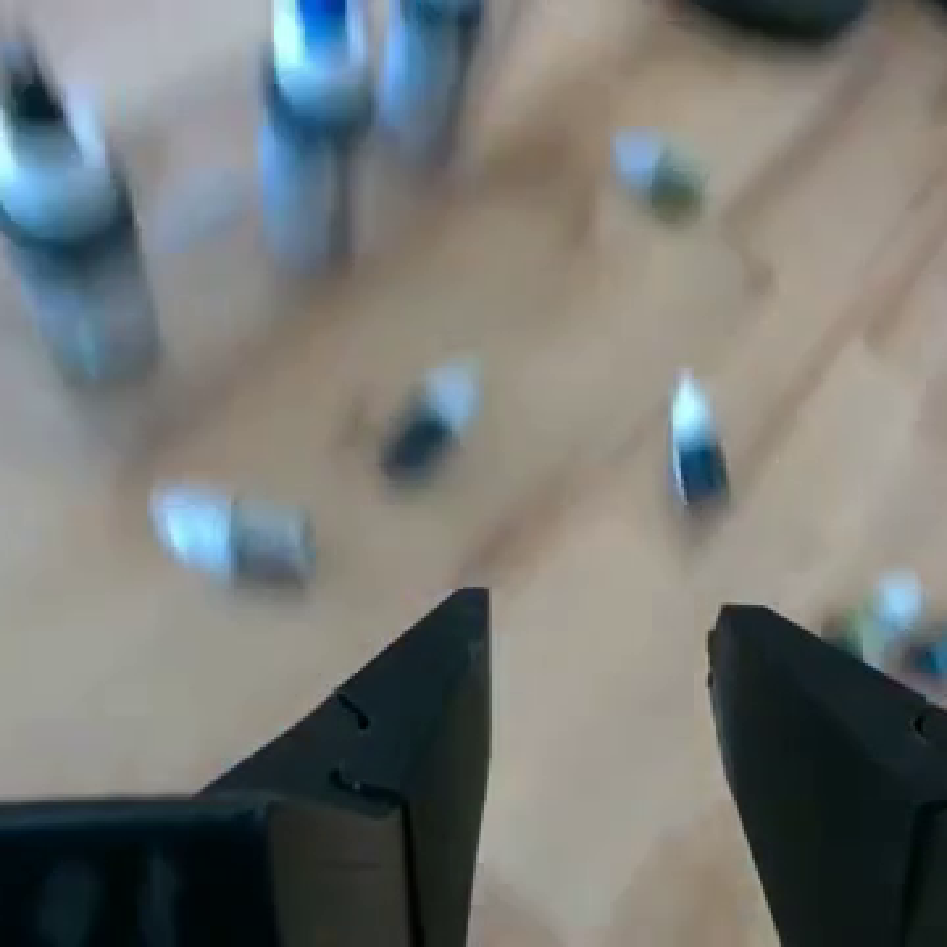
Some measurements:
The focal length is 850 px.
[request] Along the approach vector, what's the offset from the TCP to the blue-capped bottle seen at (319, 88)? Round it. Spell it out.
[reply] eighteen centimetres
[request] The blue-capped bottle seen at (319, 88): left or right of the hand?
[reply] left
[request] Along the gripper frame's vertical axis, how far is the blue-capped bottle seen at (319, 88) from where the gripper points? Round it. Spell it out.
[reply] up by eight centimetres
